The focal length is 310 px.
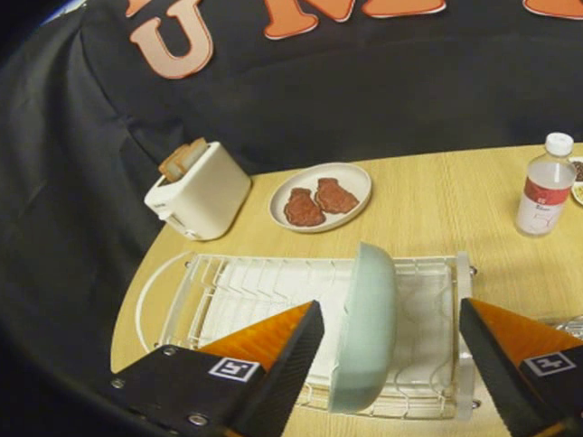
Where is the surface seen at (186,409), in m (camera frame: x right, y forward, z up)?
(-0.034, 0.068, -0.052)

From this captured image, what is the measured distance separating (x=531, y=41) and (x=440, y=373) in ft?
1.880

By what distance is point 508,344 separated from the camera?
8.0 centimetres

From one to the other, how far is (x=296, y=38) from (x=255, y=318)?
0.511 metres

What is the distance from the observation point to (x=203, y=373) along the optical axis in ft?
0.281

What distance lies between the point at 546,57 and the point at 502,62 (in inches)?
3.97

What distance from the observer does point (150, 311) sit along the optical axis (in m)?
0.582

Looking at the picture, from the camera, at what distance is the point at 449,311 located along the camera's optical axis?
1.040 ft

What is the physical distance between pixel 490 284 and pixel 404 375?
6.42 inches

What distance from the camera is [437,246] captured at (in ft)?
1.321

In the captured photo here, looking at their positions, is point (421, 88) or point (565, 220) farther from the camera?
point (421, 88)

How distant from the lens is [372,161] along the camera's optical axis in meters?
0.607

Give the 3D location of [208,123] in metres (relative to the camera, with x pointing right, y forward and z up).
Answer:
(-0.230, 0.746, 0.248)

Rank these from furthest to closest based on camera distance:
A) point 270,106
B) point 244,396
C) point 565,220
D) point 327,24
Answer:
point 270,106
point 327,24
point 565,220
point 244,396

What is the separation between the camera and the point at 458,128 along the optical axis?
0.520m

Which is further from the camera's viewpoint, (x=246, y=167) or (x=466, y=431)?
(x=246, y=167)

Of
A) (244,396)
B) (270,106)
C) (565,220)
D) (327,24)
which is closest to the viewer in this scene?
(244,396)

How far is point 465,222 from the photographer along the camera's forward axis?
0.411 meters

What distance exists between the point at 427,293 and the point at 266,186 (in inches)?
17.19

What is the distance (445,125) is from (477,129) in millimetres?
69

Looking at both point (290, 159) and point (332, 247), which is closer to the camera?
point (332, 247)

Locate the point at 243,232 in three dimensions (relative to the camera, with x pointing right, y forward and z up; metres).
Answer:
(-0.097, 0.609, -0.027)

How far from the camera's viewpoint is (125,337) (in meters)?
0.574
